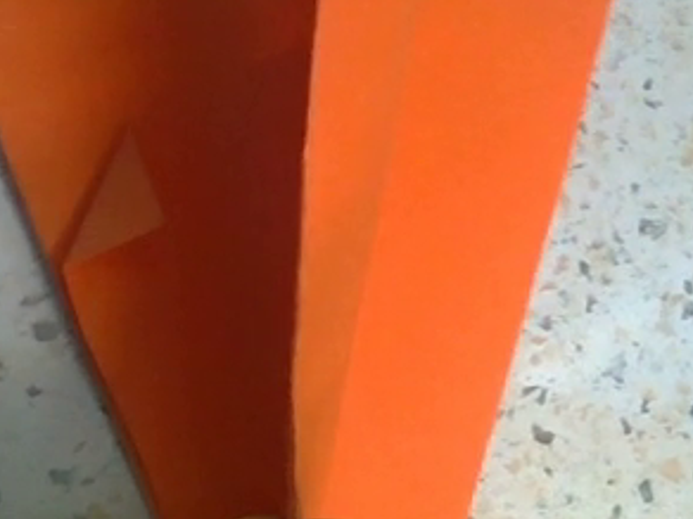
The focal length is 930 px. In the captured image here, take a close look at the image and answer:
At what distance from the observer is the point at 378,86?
4.38 inches

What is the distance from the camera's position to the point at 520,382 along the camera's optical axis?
127 mm

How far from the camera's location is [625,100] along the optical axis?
14.2cm

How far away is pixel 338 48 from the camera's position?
0.352 feet

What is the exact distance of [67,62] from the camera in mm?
91

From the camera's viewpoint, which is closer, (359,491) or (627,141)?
(359,491)

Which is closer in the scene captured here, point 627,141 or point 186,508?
point 186,508

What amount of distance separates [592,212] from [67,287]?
3.10 inches

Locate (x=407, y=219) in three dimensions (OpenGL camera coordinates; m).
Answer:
(0.007, 0.005, -0.115)

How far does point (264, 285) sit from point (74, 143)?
25 mm

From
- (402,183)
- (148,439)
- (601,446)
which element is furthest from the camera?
(601,446)

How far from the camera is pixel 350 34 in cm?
10.8

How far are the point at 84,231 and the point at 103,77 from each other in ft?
0.05

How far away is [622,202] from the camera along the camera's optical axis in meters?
0.14

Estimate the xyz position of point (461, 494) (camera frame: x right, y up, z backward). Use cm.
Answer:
(1.4, -3.0, -11.9)

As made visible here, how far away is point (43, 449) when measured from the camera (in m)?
0.09

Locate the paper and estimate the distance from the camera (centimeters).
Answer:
[447, 95], 11.9 centimeters

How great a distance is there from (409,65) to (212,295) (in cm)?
4.0
